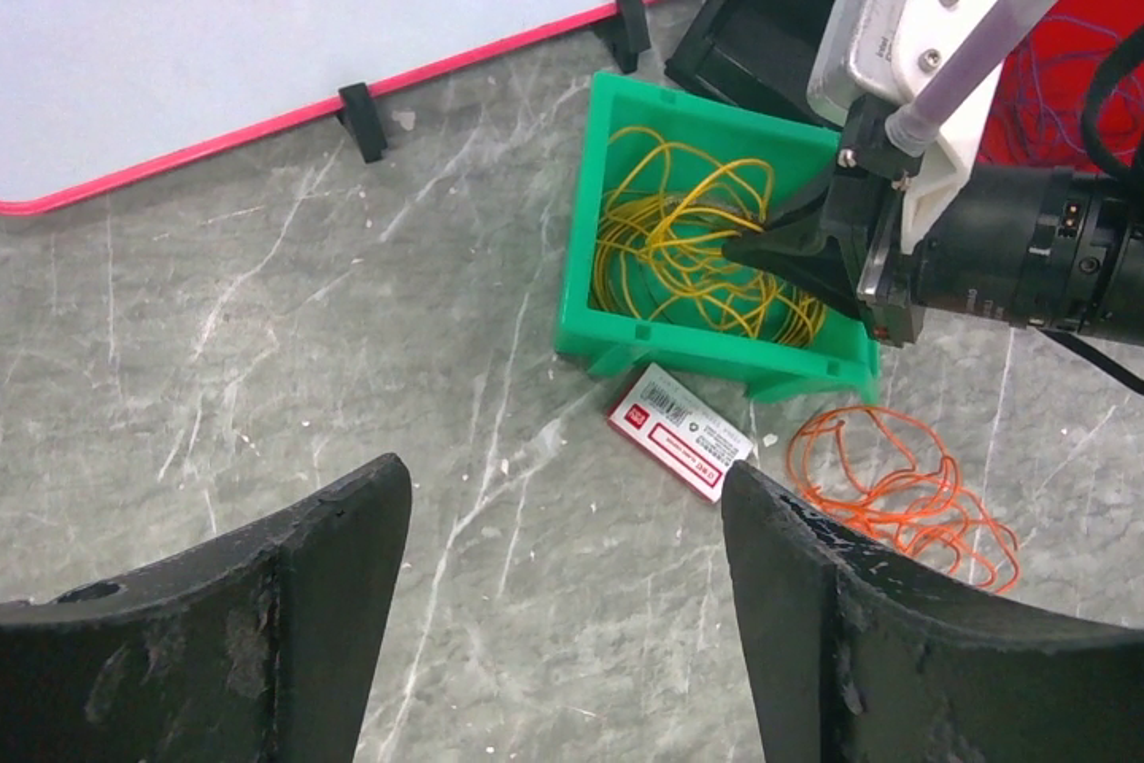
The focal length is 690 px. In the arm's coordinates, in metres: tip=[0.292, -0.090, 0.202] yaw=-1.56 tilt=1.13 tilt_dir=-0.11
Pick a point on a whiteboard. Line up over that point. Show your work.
Whiteboard: pixel (86, 91)
Where the gripper would land: (481, 507)
Offset right in the image ≈ -0.180 m
Offset up in the image ≈ 0.167 m
Image right, in the arm's axes = (cos(yaw), sin(yaw)) = (cos(-1.56), sin(-1.56)) = (0.011, -1.000)
Image up, in the arm's axes = (-sin(yaw), cos(yaw)) = (1.000, 0.011)
Move = offset right × image right + offset up × image up = -0.180 × (0.011, -1.000) + 0.167 × (1.000, 0.011) = (0.165, 0.182) m
Target = tip + move = (0.292, -0.090) + (0.165, 0.182) = (0.457, 0.092) m
Distance to move = √(0.165² + 0.182²) = 0.246 m
Lined up before moving (within 0.02 m)? 0.246 ≥ 0.02, so no
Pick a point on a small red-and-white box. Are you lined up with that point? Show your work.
Small red-and-white box: pixel (661, 417)
Where the gripper would land: (481, 507)
Offset right in the image ≈ 0.086 m
Offset up in the image ≈ 0.046 m
Image right, in the arm's axes = (cos(yaw), sin(yaw)) = (cos(-1.56), sin(-1.56)) = (0.011, -1.000)
Image up, in the arm's axes = (-sin(yaw), cos(yaw)) = (1.000, 0.011)
Move = offset right × image right + offset up × image up = 0.086 × (0.011, -1.000) + 0.046 × (1.000, 0.011) = (0.047, -0.085) m
Target = tip + move = (0.292, -0.090) + (0.047, -0.085) = (0.339, -0.175) m
Distance to move = √(0.047² + (-0.085)²) = 0.097 m
Lined up (within 0.02 m)? 0.097 ≥ 0.02, so no
